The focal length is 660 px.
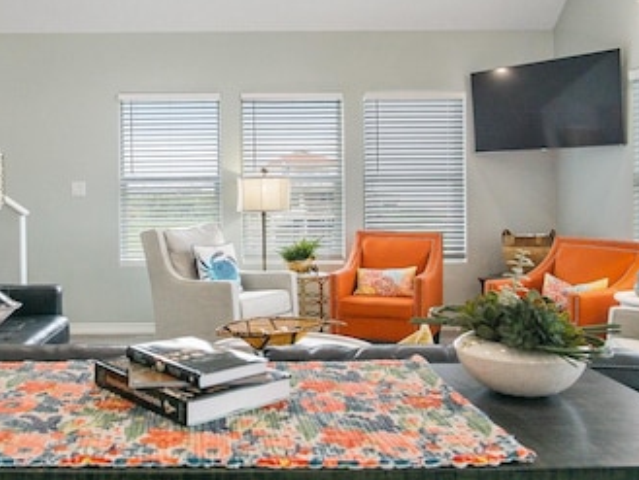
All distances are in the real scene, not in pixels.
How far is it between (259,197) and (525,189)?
7.56 ft

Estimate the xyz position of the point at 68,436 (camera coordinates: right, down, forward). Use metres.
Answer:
(-0.39, 0.31, 1.01)

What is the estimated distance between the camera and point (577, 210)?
18.3ft

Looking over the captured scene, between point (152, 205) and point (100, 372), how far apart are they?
14.0ft

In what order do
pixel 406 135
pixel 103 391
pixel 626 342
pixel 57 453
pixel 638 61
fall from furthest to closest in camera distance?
pixel 406 135
pixel 638 61
pixel 626 342
pixel 103 391
pixel 57 453

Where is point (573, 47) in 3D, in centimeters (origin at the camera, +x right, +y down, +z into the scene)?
(195, -152, 543)

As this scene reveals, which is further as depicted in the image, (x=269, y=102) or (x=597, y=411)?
(x=269, y=102)

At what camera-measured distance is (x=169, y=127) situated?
5.31m

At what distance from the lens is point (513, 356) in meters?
1.29

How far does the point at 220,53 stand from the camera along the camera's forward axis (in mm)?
5277

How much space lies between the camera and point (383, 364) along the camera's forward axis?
1.55 meters

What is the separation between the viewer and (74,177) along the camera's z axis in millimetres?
5160

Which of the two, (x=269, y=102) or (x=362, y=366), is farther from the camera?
(x=269, y=102)

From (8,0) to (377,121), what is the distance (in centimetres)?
313

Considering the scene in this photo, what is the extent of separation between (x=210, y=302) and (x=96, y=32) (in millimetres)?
2471

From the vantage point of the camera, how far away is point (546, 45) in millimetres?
5717

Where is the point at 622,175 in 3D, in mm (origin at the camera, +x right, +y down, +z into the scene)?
(2083, -471, 5015)

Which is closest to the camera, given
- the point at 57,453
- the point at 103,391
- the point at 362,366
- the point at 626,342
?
the point at 57,453

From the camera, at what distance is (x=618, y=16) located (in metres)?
4.89

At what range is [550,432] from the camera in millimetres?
1153

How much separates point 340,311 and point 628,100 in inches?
97.1

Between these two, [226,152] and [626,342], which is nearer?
[626,342]

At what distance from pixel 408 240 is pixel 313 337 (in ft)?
6.02
